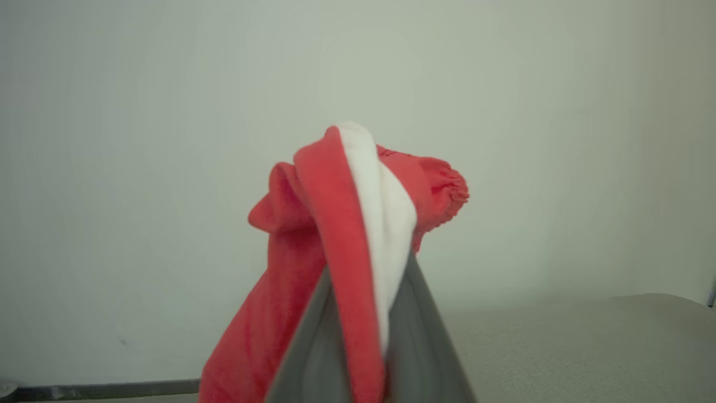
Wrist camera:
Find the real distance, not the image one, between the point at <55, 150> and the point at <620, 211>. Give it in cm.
Approximately 144.4cm.
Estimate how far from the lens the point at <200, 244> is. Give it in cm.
Looks like 70.0cm.
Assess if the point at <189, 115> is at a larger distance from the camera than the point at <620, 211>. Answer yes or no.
no
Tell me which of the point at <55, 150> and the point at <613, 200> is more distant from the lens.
It would be the point at <613, 200>.
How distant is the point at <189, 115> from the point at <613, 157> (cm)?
Around 105.0cm.
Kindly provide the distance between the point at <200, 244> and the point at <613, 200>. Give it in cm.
That's roughly 109.8cm.
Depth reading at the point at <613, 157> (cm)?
Maybe 69.2cm.
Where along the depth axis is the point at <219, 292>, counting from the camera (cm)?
Somewhere near 73.5cm.
